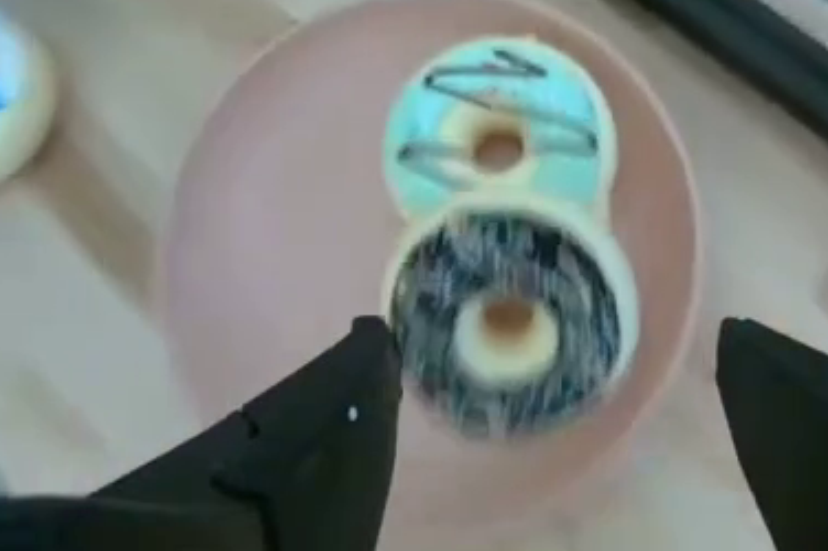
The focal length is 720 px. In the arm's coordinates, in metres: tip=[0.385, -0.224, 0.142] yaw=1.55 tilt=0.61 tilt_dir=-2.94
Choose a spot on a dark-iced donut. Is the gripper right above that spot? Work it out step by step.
Dark-iced donut: at (507, 327)
Going straight down, the gripper lands at: (584, 370)
Gap right in the picture ≈ -0.022 m
Gap up in the picture ≈ 0.013 m
Picture right, in the arm's axes = (cos(yaw), sin(yaw)) = (cos(1.55), sin(1.55)) = (0.021, 1.000)
Picture up, in the arm's axes = (-sin(yaw), cos(yaw)) = (-1.000, 0.021)
Move = gap right * picture right + gap up * picture up = -0.022 * (0.021, 1.000) + 0.013 * (-1.000, 0.021) = (-0.013, -0.022) m
New position = tip + move = (0.385, -0.224) + (-0.013, -0.022) = (0.372, -0.246) m
Distance to move = sqrt((-0.013)^2 + (-0.022)^2) = 0.026 m
Lined up (within 0.02 m)? 0.026 >= 0.02, so no
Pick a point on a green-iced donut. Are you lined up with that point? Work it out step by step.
Green-iced donut: at (496, 124)
Going straight down, the gripper lands at: (584, 370)
Gap right in the picture ≈ -0.028 m
Gap up in the picture ≈ 0.080 m
Picture right, in the arm's axes = (cos(yaw), sin(yaw)) = (cos(1.55), sin(1.55)) = (0.021, 1.000)
Picture up, in the arm's axes = (-sin(yaw), cos(yaw)) = (-1.000, 0.021)
Move = gap right * picture right + gap up * picture up = -0.028 * (0.021, 1.000) + 0.080 * (-1.000, 0.021) = (-0.081, -0.026) m
New position = tip + move = (0.385, -0.224) + (-0.081, -0.026) = (0.304, -0.250) m
Distance to move = sqrt((-0.081)^2 + (-0.026)^2) = 0.085 m
Lined up (within 0.02 m)? 0.085 >= 0.02, so no
